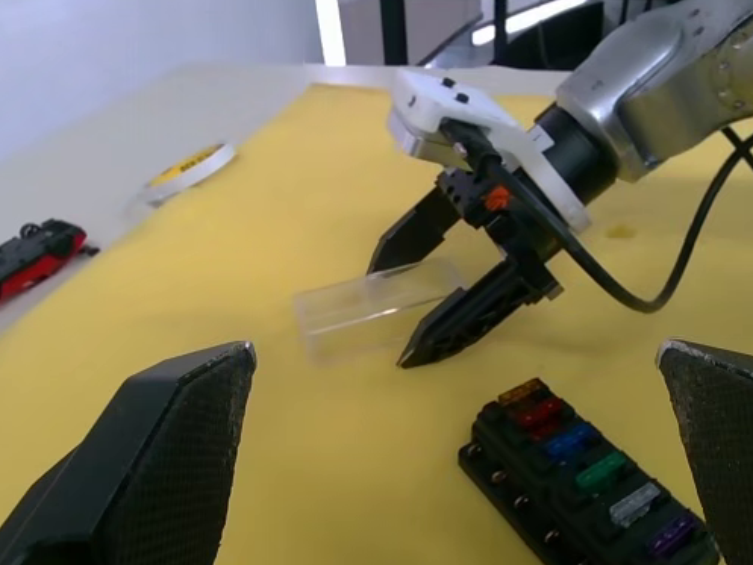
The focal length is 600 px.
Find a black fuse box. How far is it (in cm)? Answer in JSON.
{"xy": [628, 549], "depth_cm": 20.0}
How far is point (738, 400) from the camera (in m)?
0.079
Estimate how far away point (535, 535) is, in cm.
22.4
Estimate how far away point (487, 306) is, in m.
0.289
